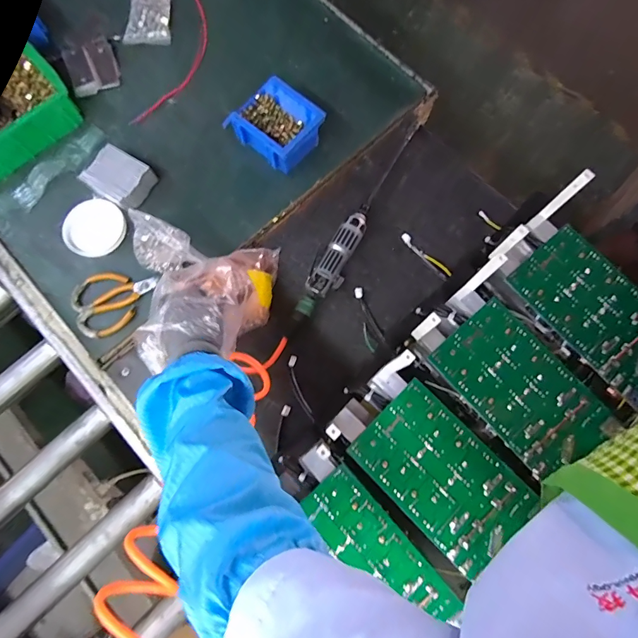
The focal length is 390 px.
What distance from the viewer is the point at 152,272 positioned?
0.643m

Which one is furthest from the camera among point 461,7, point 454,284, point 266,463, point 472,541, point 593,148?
point 461,7

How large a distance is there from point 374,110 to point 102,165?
486 mm

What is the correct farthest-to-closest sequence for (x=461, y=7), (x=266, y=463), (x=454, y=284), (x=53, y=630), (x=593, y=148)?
1. (x=461, y=7)
2. (x=593, y=148)
3. (x=53, y=630)
4. (x=454, y=284)
5. (x=266, y=463)

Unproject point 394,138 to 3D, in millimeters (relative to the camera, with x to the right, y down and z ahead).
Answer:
(136, -326, 711)

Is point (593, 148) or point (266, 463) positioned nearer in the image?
point (266, 463)

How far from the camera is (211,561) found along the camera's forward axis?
0.853 feet

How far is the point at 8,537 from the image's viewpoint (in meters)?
1.288

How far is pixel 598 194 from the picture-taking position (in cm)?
158.4

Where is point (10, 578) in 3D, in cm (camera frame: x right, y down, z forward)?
(-96.6, 81.1, 123.6)

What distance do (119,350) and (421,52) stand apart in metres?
1.820

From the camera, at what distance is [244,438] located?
0.371 m

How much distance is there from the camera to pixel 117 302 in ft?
2.091

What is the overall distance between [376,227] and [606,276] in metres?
0.336

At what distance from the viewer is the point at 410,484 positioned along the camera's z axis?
0.467 m

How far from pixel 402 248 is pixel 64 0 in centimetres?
82.4

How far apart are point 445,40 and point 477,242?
1546mm

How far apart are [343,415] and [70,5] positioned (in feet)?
3.106

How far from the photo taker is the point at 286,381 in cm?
61.6

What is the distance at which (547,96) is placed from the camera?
5.412ft

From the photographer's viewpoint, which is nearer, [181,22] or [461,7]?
[181,22]

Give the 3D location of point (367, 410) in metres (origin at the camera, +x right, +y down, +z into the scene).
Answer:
(0.068, 0.128, 0.551)

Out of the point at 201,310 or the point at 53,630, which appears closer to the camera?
the point at 201,310
